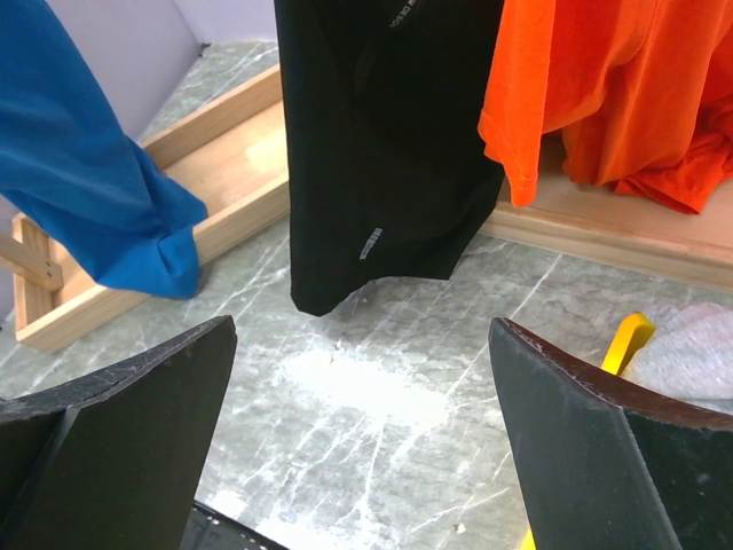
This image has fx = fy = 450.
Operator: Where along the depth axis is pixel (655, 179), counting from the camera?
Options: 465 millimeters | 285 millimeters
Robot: 465 millimeters
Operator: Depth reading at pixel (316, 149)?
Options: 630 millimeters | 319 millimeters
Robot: 319 millimeters
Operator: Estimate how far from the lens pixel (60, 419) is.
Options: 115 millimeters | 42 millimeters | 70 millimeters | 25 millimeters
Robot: 70 millimeters
